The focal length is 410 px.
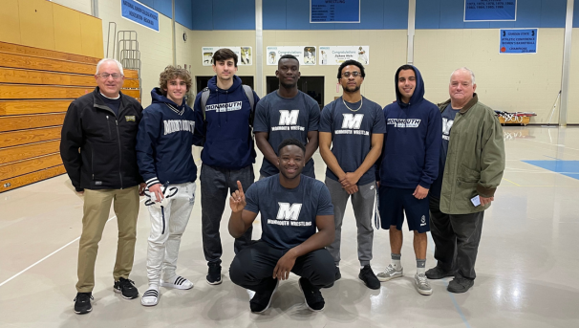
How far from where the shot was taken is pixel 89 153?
288cm

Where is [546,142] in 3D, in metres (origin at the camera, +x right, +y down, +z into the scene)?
(8.03, -0.69, 12.88)

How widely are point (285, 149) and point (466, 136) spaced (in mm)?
1424

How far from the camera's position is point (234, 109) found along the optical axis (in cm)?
321

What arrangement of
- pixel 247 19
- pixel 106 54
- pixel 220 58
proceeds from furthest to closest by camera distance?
pixel 247 19 → pixel 106 54 → pixel 220 58

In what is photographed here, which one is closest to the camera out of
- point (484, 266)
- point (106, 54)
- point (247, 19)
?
point (484, 266)

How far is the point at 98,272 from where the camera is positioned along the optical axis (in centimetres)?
357

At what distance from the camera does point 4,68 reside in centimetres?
662

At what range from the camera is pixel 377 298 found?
3.08 m

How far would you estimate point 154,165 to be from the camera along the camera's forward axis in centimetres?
302

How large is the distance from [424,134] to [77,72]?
7.83 meters

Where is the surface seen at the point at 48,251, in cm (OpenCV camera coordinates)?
(-236, 85, 404)

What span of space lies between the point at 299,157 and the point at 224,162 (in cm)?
77

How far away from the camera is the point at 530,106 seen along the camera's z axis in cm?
1795

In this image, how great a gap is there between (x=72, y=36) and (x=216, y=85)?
22.8 ft

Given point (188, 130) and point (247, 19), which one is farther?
point (247, 19)

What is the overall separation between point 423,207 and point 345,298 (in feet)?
3.04

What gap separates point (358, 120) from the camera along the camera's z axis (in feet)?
10.5

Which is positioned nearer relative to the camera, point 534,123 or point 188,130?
point 188,130

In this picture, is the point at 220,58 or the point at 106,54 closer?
the point at 220,58

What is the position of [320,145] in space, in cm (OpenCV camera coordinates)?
(24, -14, 323)

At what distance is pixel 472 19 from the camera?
17.2 metres

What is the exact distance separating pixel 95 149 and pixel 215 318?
4.69 ft
